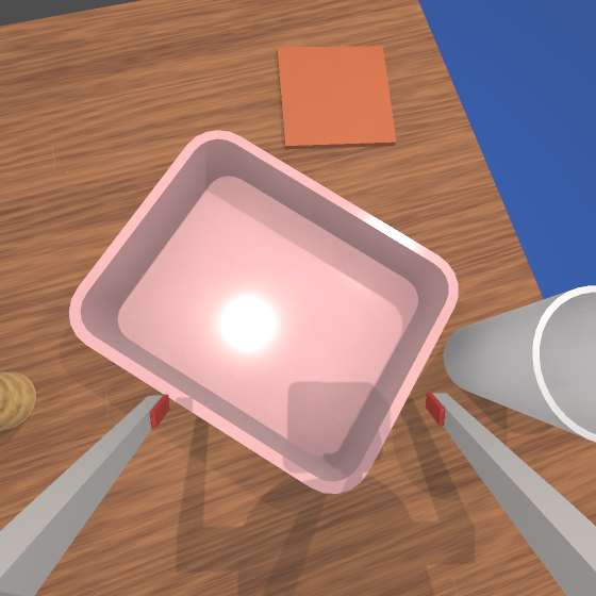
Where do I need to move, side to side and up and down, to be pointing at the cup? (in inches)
right: 3.9 inches; up: 0.5 inches
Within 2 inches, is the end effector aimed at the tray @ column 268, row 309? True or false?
true
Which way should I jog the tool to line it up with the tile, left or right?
right
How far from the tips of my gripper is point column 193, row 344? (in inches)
4.1 inches
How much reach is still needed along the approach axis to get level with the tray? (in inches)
3.5 inches
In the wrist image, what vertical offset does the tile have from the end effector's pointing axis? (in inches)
up: 6.8 inches
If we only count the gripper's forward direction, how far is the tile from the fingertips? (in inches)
5.8 inches
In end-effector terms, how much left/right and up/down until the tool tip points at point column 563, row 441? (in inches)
right: 7.2 inches; down: 2.7 inches
